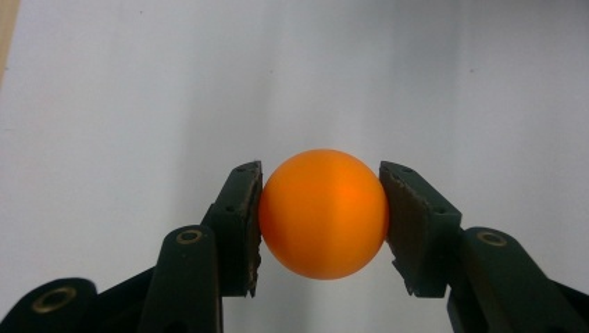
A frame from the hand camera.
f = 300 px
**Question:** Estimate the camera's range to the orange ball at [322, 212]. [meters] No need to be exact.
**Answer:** 0.07 meters.

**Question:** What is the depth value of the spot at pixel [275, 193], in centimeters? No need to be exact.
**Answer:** 8 centimeters.

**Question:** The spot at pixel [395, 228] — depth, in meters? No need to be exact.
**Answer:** 0.08 meters.

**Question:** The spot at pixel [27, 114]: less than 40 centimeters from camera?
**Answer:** Yes.

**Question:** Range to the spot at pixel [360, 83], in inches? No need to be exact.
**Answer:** 8 inches.

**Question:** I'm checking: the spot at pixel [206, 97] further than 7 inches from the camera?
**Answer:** Yes.

